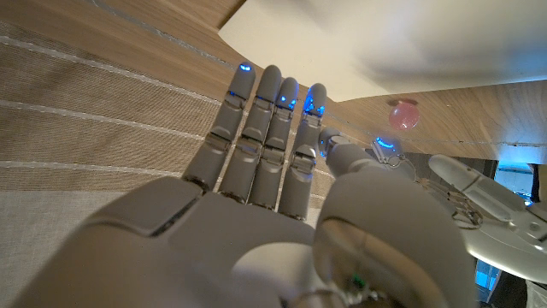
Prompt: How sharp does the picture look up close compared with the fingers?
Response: The nearest part of the hand is blurry, while the fingers are fairly clear.

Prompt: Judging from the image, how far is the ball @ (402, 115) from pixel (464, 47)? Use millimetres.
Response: 142

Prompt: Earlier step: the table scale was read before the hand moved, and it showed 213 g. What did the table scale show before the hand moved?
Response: The table scale showed 213 g.

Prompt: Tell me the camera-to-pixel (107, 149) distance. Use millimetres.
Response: 455

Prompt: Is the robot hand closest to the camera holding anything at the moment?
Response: No, nothing visible

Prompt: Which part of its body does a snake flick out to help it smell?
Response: Its tongue

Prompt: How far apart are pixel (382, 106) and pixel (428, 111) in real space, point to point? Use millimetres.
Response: 73

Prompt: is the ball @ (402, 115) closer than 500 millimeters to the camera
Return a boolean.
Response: True

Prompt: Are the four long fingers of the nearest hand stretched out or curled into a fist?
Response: Stretched out

